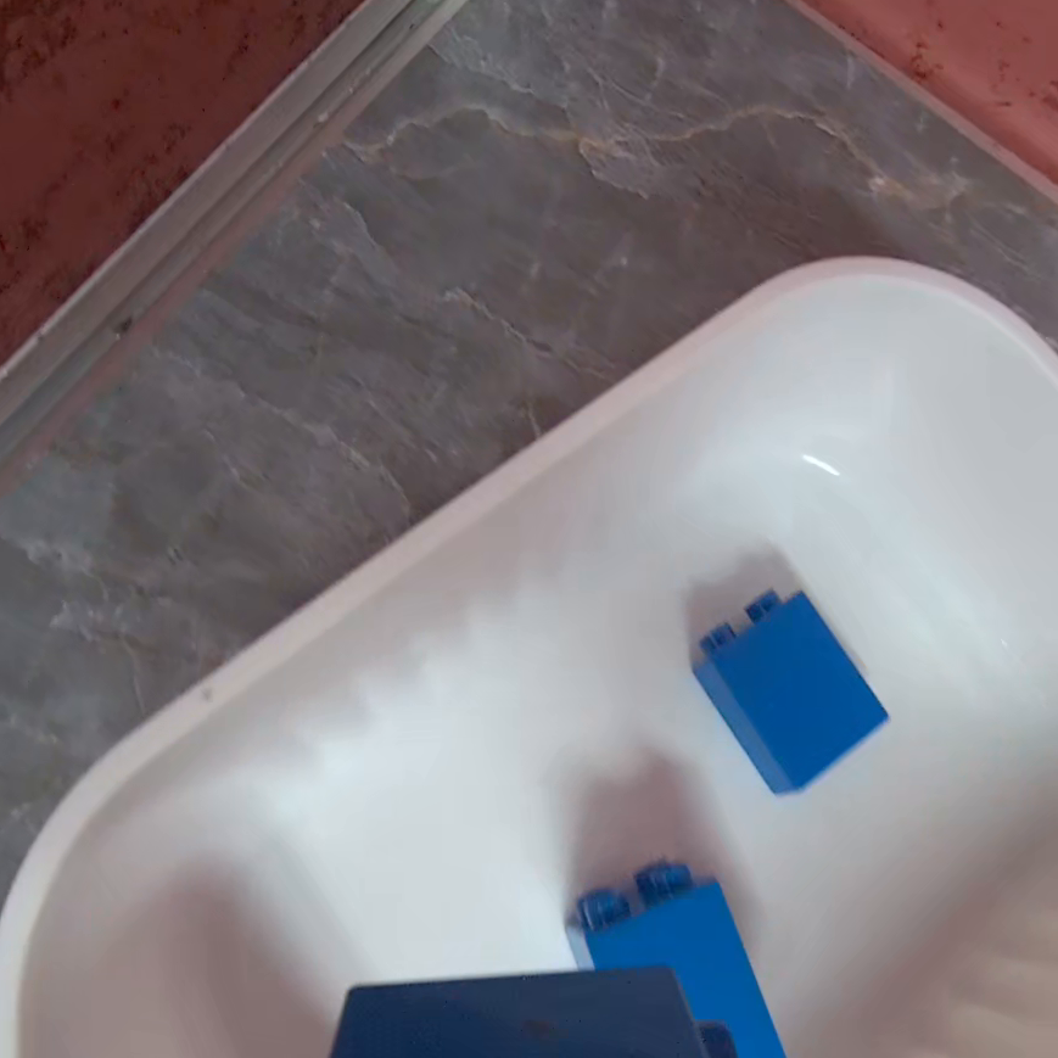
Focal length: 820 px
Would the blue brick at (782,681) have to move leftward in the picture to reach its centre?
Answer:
Yes
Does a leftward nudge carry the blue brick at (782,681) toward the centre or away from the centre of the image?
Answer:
Toward the centre
